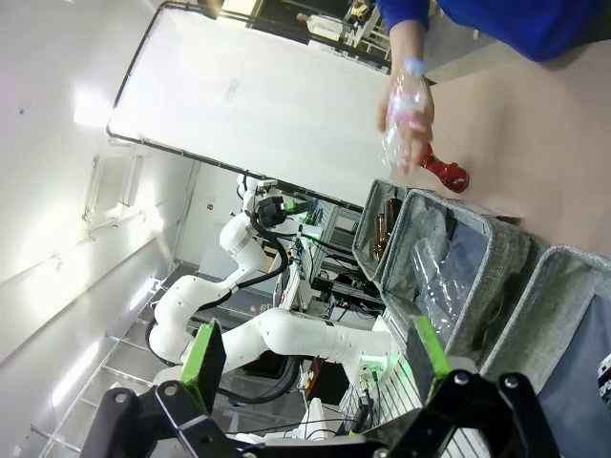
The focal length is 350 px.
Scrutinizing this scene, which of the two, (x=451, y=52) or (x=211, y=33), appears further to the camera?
(x=451, y=52)

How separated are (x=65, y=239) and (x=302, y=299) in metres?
1.851

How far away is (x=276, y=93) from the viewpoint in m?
1.891

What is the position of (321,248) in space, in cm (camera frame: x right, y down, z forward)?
(9.6, 7.9, 232.5)

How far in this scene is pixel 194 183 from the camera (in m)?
4.891

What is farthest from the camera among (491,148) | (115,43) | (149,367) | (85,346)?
(149,367)

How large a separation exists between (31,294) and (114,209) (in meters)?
1.328

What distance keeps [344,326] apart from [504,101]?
29.80 inches

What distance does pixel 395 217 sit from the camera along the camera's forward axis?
84.4 centimetres

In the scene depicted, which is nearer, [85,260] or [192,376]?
[192,376]

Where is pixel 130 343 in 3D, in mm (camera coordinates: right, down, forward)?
(-2052, 1245, 3538)

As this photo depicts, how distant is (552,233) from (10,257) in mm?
2395

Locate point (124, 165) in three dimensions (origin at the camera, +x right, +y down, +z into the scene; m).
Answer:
(-1.688, -0.660, 2.859)

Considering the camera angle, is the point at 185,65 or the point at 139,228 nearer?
the point at 185,65

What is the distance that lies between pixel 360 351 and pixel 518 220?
2.125 feet

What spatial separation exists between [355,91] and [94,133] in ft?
6.255

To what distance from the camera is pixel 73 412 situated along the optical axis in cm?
234.3

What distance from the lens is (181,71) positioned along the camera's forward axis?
179.1cm

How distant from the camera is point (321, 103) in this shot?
1.935 metres

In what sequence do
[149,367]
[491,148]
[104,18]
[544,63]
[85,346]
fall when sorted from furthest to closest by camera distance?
[149,367] > [85,346] > [104,18] > [491,148] > [544,63]

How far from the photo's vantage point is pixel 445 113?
0.798 meters

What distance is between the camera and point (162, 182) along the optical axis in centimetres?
401.3

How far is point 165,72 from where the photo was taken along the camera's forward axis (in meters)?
1.775
